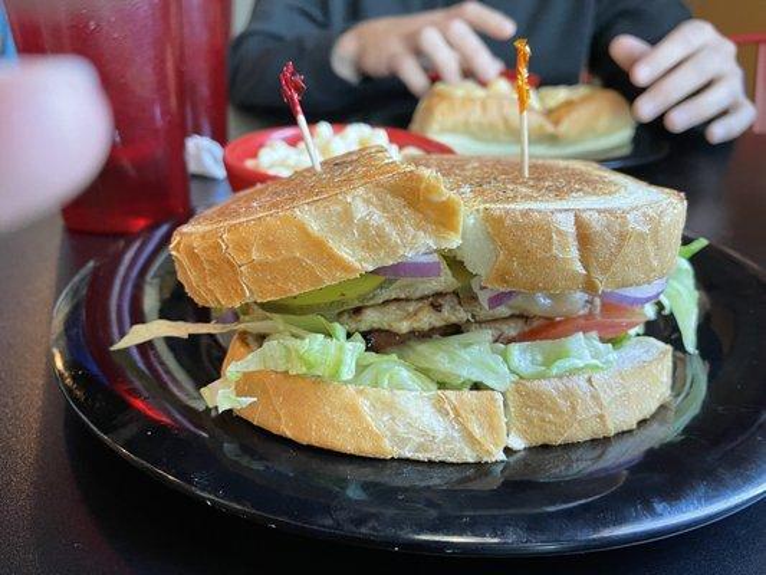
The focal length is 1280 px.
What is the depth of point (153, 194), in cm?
57.9
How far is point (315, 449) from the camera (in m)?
0.370
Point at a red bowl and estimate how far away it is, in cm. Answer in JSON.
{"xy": [292, 138], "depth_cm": 64.7}
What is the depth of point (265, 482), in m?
0.337
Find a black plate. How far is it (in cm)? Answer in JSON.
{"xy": [403, 492], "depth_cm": 34.1}
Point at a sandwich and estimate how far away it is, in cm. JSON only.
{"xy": [439, 302], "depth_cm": 40.4}
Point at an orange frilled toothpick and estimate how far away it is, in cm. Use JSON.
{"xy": [523, 97], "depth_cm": 41.9}
